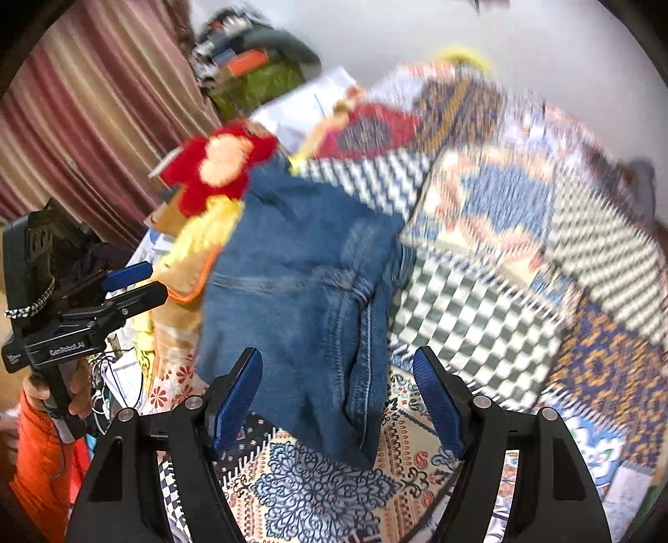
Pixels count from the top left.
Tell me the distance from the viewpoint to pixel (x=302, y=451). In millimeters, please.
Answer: 197 millimetres.
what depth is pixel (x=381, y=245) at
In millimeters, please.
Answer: 197 millimetres.
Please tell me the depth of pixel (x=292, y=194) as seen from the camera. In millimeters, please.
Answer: 256 millimetres.
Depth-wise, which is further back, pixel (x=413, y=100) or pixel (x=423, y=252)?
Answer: Pixel (x=413, y=100).
